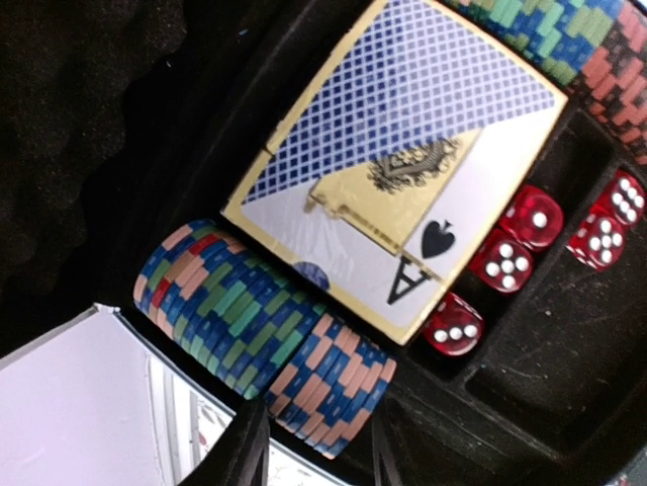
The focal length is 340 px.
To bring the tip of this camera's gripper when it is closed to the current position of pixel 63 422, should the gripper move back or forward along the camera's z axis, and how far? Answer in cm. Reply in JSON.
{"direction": "forward", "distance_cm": 3.4}

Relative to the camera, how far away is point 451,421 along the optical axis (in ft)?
0.344

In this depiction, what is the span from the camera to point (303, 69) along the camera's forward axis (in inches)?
3.67

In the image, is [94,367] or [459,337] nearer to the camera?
[459,337]

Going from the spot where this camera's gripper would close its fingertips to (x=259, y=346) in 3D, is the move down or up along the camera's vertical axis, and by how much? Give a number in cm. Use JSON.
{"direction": "up", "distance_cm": 2.4}

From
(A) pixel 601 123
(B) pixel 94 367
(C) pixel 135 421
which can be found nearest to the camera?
(A) pixel 601 123

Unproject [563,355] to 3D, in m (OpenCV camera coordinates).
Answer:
(0.092, 0.044, 0.104)

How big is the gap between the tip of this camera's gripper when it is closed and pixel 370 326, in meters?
0.030

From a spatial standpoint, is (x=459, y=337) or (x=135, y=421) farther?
(x=135, y=421)

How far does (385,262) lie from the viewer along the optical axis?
0.088 m

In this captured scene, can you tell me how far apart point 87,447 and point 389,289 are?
19.8 centimetres

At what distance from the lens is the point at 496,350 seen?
0.356 feet

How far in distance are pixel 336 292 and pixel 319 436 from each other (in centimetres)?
4.1

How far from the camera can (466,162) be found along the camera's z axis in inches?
3.33

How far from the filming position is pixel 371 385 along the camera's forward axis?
8.7 cm

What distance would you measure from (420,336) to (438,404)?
28 mm

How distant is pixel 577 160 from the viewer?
8.7 cm

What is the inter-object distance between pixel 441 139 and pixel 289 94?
45mm

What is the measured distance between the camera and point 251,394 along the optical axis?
86 mm

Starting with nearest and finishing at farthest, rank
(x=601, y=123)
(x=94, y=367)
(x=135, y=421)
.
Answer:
(x=601, y=123)
(x=94, y=367)
(x=135, y=421)

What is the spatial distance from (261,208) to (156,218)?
0.031 metres

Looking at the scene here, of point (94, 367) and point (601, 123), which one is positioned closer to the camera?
point (601, 123)

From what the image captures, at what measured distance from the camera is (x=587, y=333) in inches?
3.96

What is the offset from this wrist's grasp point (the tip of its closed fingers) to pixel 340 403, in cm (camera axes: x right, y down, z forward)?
(0.5, -0.8, -0.9)

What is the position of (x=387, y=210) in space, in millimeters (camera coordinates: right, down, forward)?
(17, -7, 88)

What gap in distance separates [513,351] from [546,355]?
0.050 feet

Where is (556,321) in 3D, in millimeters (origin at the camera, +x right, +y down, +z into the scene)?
(86, 30, 103)
